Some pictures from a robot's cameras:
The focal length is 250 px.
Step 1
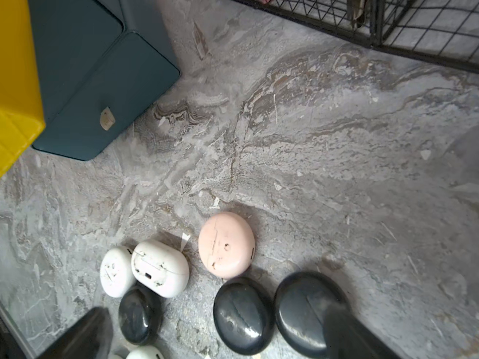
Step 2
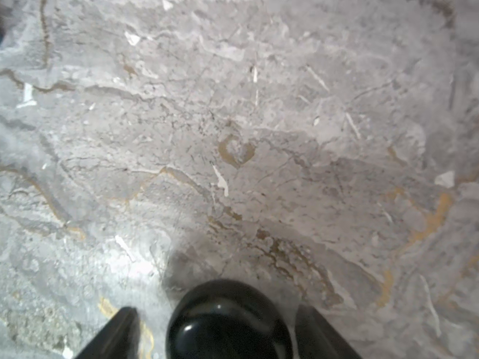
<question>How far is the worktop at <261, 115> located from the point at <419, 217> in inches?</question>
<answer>2.7 inches</answer>
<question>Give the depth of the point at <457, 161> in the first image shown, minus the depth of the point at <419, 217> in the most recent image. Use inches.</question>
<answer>2.4 inches</answer>
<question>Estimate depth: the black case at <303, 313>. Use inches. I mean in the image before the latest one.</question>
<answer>6.3 inches</answer>
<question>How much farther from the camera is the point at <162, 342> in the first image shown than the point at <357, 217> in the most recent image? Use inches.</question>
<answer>5.2 inches</answer>
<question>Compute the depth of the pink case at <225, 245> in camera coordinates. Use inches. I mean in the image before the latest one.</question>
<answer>7.6 inches</answer>
